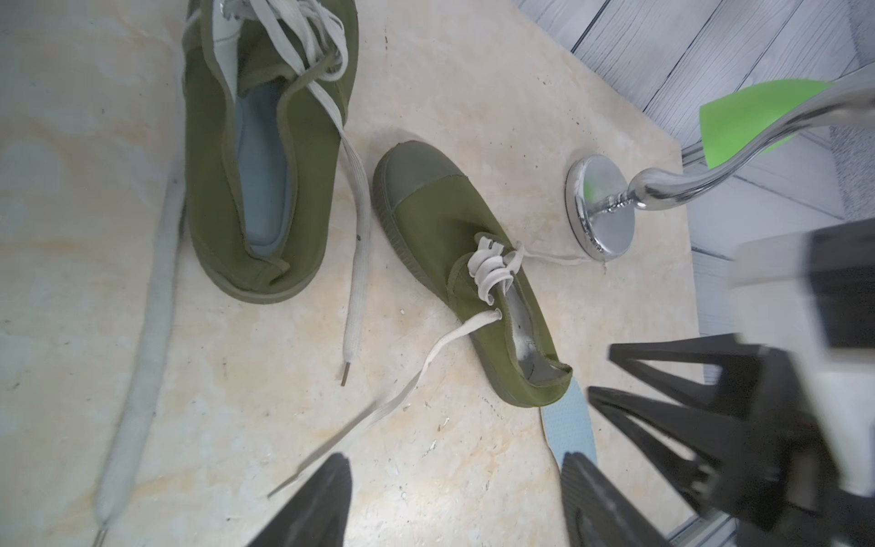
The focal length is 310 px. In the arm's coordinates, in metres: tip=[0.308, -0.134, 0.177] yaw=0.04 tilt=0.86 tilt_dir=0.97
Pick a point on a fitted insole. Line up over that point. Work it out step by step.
Fitted insole: at (263, 156)
Going straight down, the gripper lands at: (321, 398)
Gap right in the image ≈ -0.054 m
Gap up in the image ≈ 0.137 m
Image right, in the arm's axes = (cos(yaw), sin(yaw)) = (cos(0.04), sin(0.04)) = (0.999, 0.040)
Image up, in the arm's axes = (-sin(yaw), cos(yaw)) = (-0.040, 0.999)
Move = gap right × image right + gap up × image up = -0.054 × (0.999, 0.040) + 0.137 × (-0.040, 0.999) = (-0.059, 0.135) m
New position = tip + move = (0.308, -0.134) + (-0.059, 0.135) = (0.249, 0.001) m
Length of the move = √((-0.059)² + 0.135²) = 0.147 m
Lined up before the move (within 0.02 m)? 0.147 ≥ 0.02, so no
